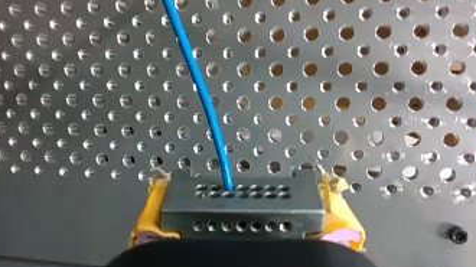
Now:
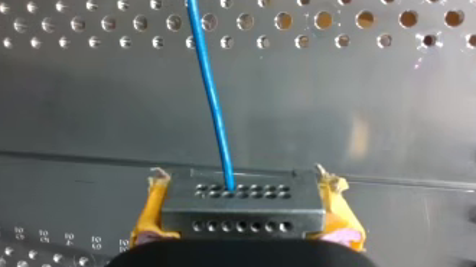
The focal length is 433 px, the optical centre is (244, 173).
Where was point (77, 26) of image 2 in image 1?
[100, 160]
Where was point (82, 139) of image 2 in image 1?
[101, 252]
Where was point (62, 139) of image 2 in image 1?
[83, 251]
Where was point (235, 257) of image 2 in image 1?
on the gripper
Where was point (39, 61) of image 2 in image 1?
[65, 186]
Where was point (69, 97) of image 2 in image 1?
[91, 217]
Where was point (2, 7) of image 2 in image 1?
[34, 141]
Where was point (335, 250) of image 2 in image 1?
on the gripper
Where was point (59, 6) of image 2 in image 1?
[85, 144]
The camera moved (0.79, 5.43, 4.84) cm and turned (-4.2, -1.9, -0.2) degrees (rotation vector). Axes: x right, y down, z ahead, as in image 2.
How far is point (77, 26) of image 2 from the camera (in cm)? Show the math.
Match in image 1: (100, 160)
Lens distortion: small
Corrected for the turn = (100, 160) rotated by (4.2, 1.9, 0.2) degrees = (115, 128)
Shift in y = 128 - 26 = 102 px
Pixels from centre = 128 - 173 = -45 px
Depth = (focal length * move down - pixels from centre * move ahead) / shift = (433 * 5.43 - (-45) * 4.84) / 102 = (2351.19 - (-217.8)) / 102 = 2568.99 / 102 = 25.2 cm
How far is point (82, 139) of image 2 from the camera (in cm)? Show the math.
Match in image 1: (101, 252)
Lens distortion: small
Corrected for the turn = (101, 252) rotated by (4.2, 1.9, 0.2) degrees = (118, 218)
Shift in y = 218 - 139 = 79 px
Pixels from centre = 218 - 173 = 45 px
Depth = (focal length * move down - pixels from centre * move ahead) / shift = (433 * 5.43 - 45 * 4.84) / 79 = (2351.19 - 217.8) / 79 = 2133.39 / 79 = 27.0 cm
